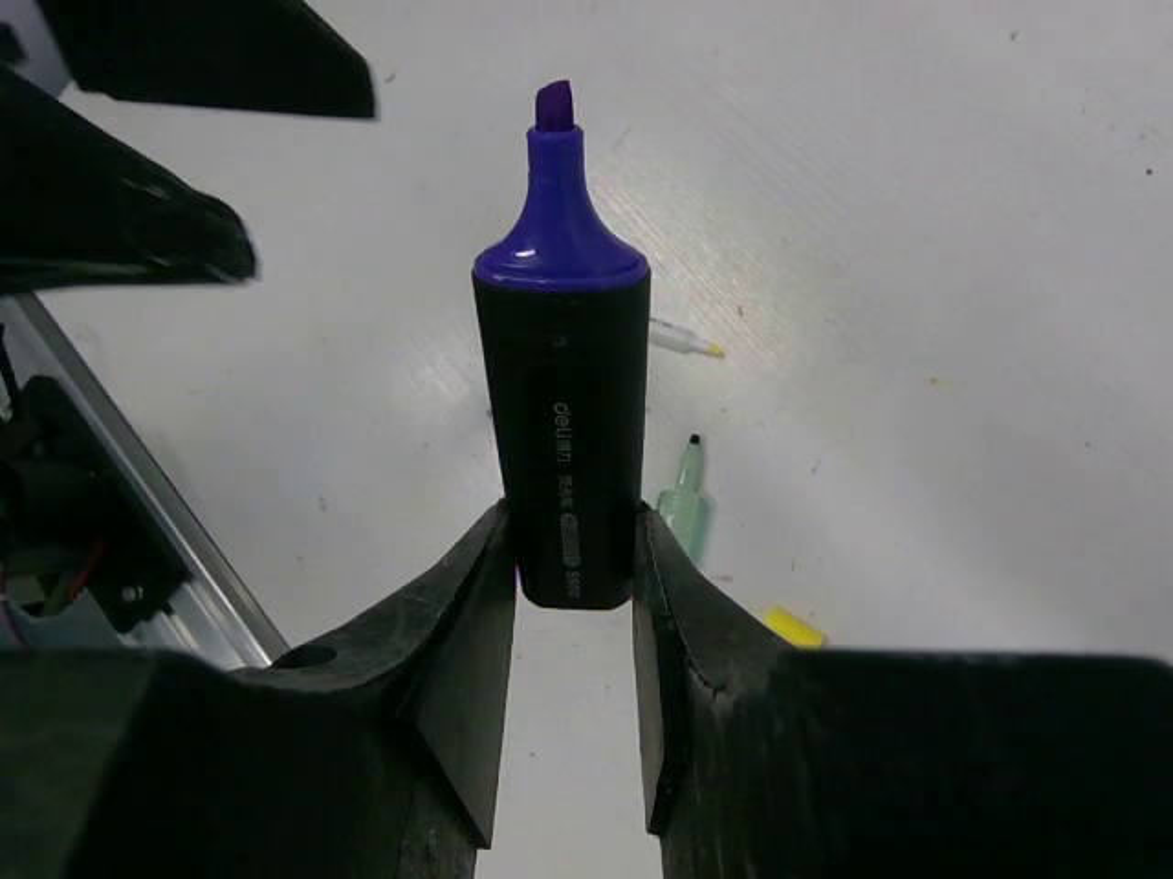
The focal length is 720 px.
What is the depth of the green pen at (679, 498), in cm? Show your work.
Real size ~ 2.5 cm
Endpoints: (658, 498), (704, 498)
Size in the image = 704 - 658 = 46 px
Distance from the camera = focal length * real size / size in the image = 720 * 2.5 / 46 = 39.1 cm
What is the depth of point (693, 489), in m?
0.397
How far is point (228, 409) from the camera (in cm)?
49.5
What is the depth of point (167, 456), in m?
0.509
